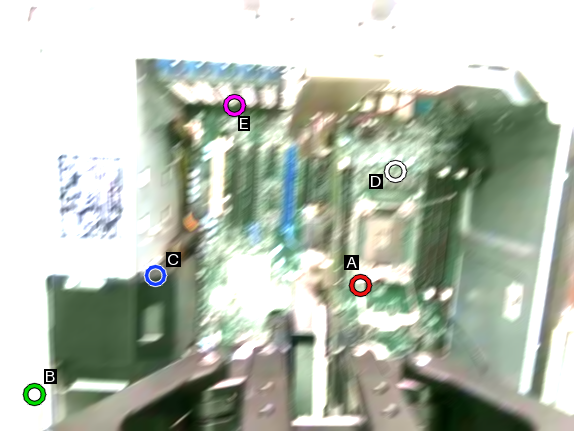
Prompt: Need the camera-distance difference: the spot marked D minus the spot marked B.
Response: 13.0 cm

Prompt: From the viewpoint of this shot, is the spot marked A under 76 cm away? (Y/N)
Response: Y

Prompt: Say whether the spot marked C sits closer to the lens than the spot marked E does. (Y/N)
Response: Y

